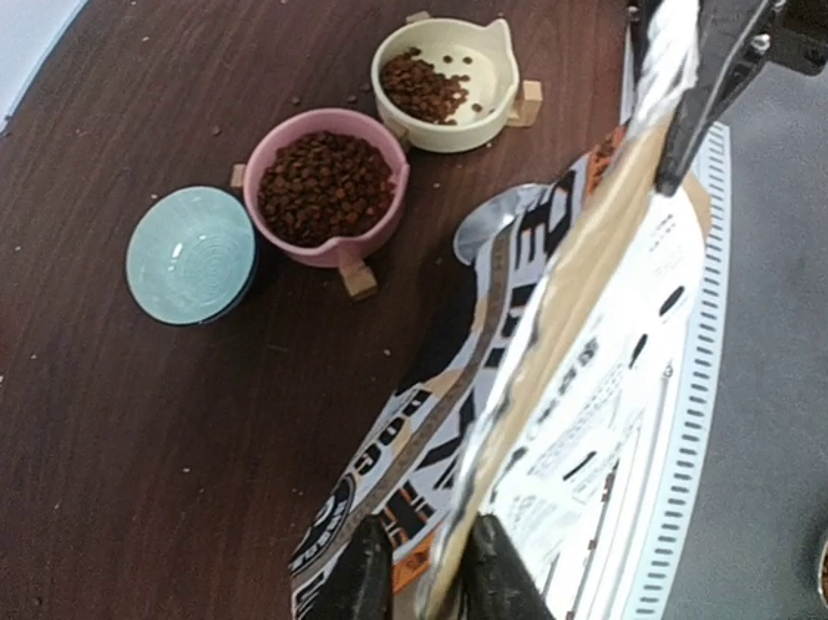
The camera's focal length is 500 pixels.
Question: How far does the TCP still need to travel forward to reach the level of the teal bowl at (192, 247)?
Answer: 288 millimeters.

Question: How far does the TCP still need to travel forward to reach the level of the pink bowl at (340, 251)?
Answer: 267 millimeters.

Question: If the jaws kept going straight ahead, would they pass within 30 millimeters of the pink bowl at (340, 251)?
Answer: No.

